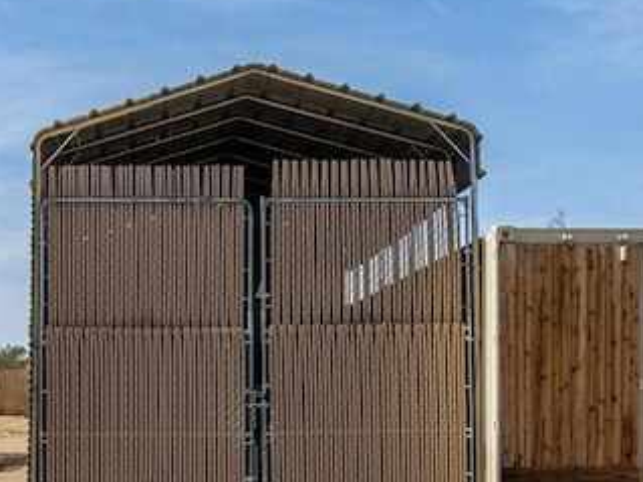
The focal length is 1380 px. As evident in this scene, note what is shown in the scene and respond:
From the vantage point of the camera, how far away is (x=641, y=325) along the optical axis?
1396 centimetres

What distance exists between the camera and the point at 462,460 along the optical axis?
1435 centimetres

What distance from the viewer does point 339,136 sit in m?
16.7

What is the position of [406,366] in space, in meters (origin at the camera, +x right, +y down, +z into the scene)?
(0.89, 1.31, 14.48)

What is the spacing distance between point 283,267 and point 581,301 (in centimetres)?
314

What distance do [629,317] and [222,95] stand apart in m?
5.05

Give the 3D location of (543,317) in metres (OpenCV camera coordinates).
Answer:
(2.26, 0.78, 13.98)

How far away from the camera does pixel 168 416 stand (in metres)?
14.5

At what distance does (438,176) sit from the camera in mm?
14861

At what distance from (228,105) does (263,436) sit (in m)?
3.80

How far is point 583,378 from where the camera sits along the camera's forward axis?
13942mm

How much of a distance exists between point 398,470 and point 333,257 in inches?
92.4

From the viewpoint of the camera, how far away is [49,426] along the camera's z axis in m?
14.5

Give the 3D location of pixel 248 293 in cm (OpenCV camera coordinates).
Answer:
(-76, 55, 1466)

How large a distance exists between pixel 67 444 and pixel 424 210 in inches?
175

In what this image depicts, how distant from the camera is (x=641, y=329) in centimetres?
1396

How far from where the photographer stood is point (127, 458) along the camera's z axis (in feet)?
47.5

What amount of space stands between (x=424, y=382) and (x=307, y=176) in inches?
98.9
